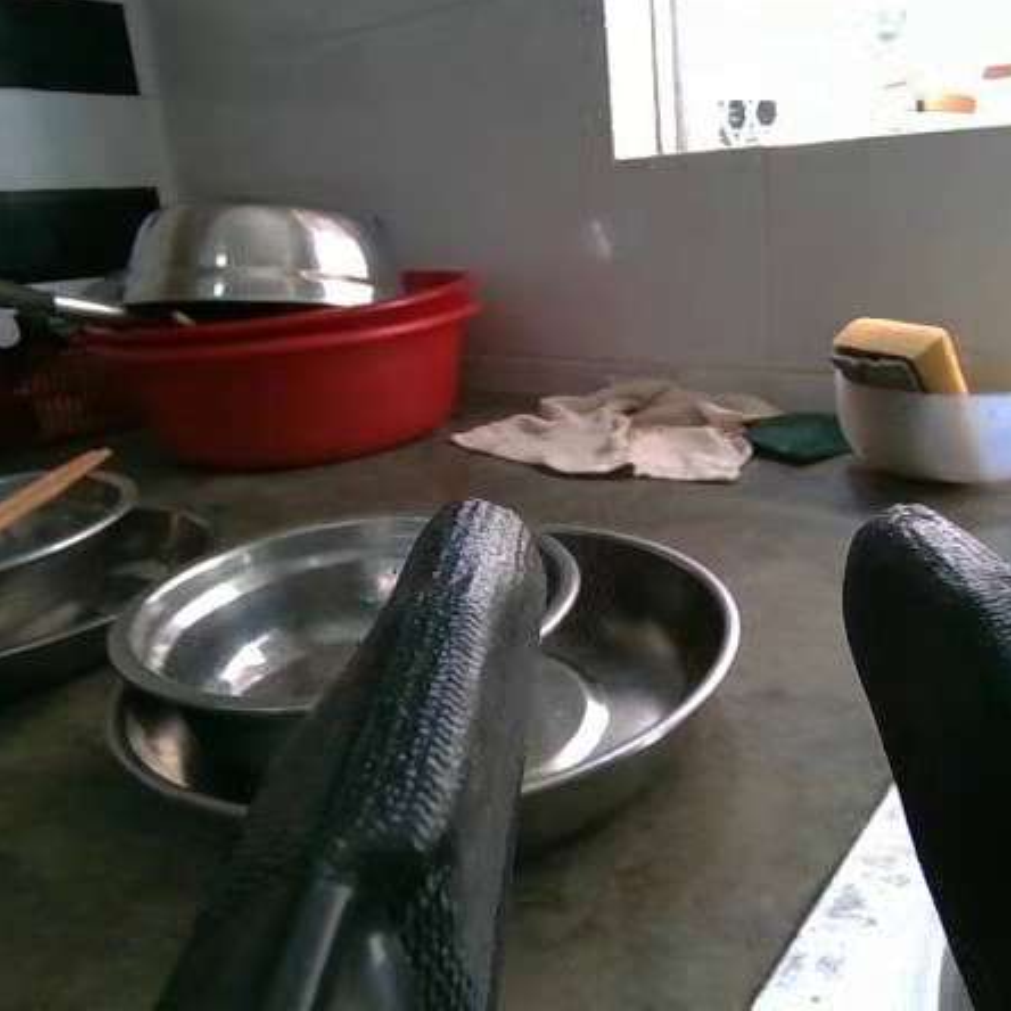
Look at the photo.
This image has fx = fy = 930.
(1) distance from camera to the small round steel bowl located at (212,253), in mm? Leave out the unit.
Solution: 635
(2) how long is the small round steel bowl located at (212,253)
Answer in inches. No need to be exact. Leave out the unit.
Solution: 7
